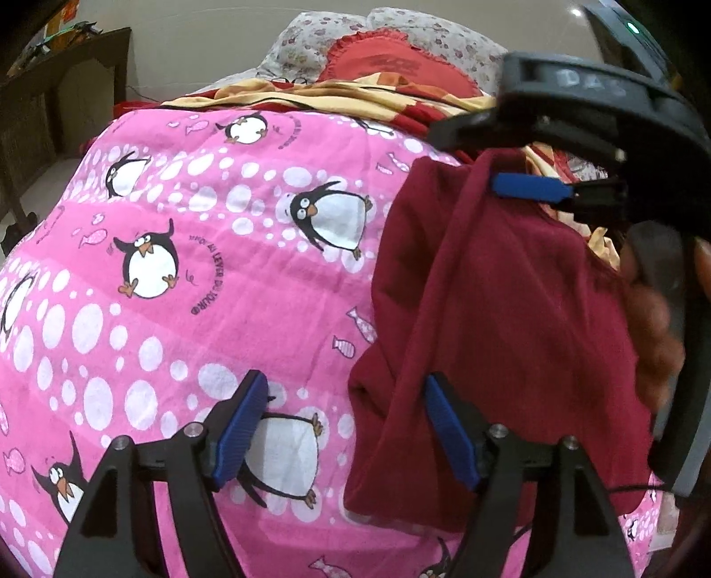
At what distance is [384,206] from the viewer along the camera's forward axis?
0.171 metres

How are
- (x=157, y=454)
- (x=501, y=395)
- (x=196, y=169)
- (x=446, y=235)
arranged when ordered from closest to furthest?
(x=157, y=454), (x=501, y=395), (x=446, y=235), (x=196, y=169)

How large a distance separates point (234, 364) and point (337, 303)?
66mm

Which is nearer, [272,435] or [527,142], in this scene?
[527,142]

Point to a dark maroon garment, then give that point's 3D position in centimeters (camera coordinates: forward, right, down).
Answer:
(511,311), at (11.6, 8.3, 0.4)

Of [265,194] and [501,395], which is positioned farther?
[265,194]

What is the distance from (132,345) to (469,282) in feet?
0.541

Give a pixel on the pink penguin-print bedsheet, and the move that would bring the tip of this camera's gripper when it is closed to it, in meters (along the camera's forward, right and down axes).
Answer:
(200,249), offset (0.006, -0.080, -0.065)

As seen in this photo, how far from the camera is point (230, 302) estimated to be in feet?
0.427

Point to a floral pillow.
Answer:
(302, 45)

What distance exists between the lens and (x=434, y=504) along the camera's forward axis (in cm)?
9.3

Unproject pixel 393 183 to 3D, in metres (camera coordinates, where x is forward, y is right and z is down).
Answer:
(0.180, 0.036, -0.086)

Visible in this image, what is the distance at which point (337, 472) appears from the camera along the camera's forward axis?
0.368 feet

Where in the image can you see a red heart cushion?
(387, 58)

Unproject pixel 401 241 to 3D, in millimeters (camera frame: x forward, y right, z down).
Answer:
(144, 32, -34)

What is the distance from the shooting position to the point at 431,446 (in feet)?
0.328

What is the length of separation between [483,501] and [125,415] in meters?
0.137

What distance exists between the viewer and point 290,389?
0.124 m

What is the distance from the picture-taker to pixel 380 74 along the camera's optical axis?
0.381 meters

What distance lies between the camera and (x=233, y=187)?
0.158 meters

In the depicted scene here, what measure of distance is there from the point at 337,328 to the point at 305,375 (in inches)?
1.25
